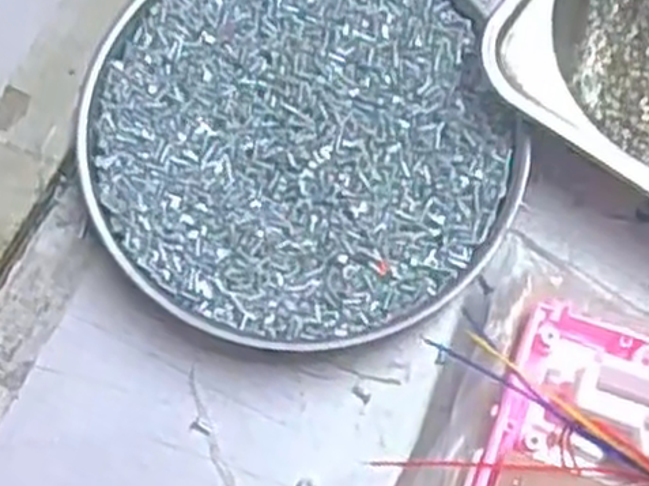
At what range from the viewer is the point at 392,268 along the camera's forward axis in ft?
1.023

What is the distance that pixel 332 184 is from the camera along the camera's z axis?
32.2 cm

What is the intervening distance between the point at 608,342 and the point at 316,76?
124 millimetres

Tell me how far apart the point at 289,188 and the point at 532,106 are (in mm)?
79

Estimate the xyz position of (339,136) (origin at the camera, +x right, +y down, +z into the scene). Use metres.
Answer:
(0.005, -0.034, 0.326)

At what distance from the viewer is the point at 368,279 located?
31.1cm

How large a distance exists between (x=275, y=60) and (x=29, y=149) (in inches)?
3.35

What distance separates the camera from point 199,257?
309mm

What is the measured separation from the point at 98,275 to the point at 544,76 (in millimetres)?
153

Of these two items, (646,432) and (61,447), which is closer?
(646,432)

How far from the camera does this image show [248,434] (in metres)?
0.314

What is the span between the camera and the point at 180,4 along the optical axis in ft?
1.089

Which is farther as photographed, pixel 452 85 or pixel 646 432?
pixel 452 85

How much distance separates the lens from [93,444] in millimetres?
315

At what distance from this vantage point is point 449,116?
0.323m

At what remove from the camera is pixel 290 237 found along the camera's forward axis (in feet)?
1.040

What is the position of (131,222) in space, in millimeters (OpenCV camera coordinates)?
(-58, -6, 310)

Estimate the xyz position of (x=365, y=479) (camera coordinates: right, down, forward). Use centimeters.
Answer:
(1.2, 7.2, 31.1)

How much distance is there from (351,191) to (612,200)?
0.086m
